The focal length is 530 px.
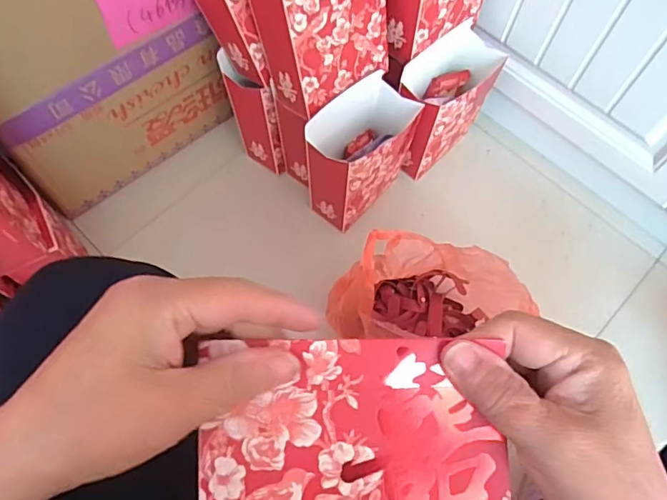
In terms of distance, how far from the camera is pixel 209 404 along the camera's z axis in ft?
0.70

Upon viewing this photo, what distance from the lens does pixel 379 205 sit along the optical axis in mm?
836

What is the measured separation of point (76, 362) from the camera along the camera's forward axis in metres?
0.19

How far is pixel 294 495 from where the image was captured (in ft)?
0.76

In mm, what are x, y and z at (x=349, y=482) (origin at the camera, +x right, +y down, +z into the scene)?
(7, 103, 232)

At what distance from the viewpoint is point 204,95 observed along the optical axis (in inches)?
31.55

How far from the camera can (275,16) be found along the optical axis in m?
0.57

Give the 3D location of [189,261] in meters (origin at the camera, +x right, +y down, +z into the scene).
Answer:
(-0.229, 0.018, 0.837)

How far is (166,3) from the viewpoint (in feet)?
2.10

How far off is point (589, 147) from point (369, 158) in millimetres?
352

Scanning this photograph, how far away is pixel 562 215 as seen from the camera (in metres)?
0.85

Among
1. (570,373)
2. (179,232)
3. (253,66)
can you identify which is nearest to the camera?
(570,373)

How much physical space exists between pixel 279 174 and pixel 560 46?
0.44 metres

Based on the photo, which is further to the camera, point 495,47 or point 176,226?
point 176,226

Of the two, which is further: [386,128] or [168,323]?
[386,128]

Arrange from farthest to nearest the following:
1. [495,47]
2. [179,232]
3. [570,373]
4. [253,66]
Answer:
[179,232]
[495,47]
[253,66]
[570,373]

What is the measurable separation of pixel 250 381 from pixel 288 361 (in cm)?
1.8

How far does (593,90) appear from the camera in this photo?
710 mm

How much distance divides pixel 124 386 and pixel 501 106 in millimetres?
839

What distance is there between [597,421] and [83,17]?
2.061 feet

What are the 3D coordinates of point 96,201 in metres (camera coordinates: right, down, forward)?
(-0.367, -0.075, 0.814)

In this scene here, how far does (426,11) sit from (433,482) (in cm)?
56.0
